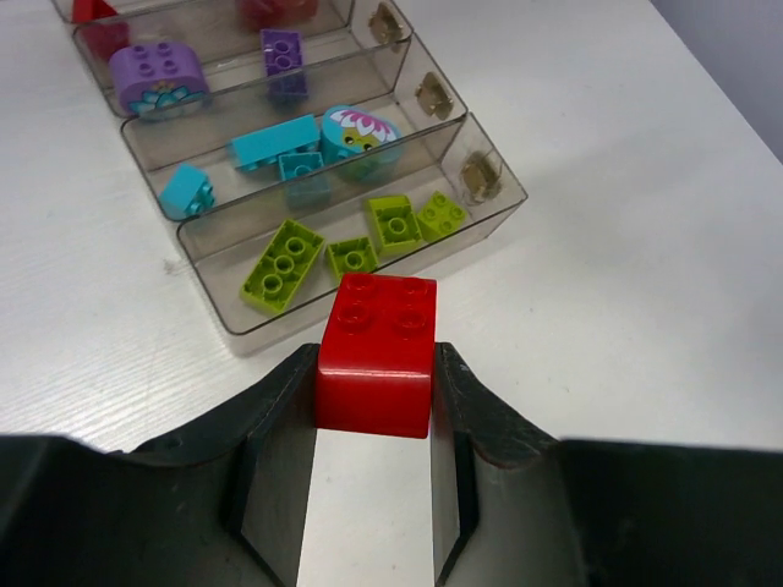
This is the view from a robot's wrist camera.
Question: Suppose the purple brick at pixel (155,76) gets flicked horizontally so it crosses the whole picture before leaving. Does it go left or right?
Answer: right

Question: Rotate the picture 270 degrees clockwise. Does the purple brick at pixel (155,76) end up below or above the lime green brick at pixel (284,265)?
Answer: below

